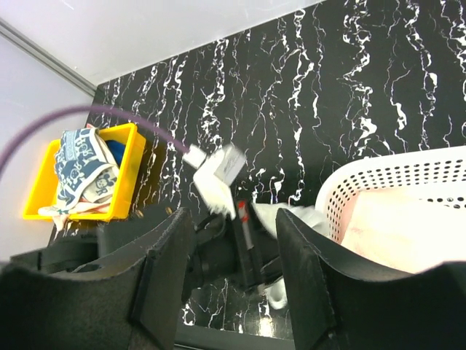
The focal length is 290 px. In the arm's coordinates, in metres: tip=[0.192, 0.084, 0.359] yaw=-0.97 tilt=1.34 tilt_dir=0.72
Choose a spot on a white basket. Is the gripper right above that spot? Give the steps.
White basket: at (429, 175)
Going straight down, the gripper lands at: (342, 278)
Offset right in the picture: about 0.143 m
Offset up in the picture: about 0.122 m
Picture right, in the arm's axes = (cos(yaw), sin(yaw)) = (cos(-0.97), sin(-0.97)) = (0.565, -0.825)
Picture up, in the arm's axes = (-sin(yaw), cos(yaw)) = (0.825, 0.565)
Move = offset right * picture right + offset up * picture up = 0.143 * (0.565, -0.825) + 0.122 * (0.825, 0.565) = (0.181, -0.049) m
Target = tip + move = (0.192, 0.084) + (0.181, -0.049) = (0.373, 0.035) m
Distance to move = sqrt(0.181^2 + (-0.049)^2) = 0.188 m
Lined up (within 0.02 m)? 0.188 >= 0.02, so no
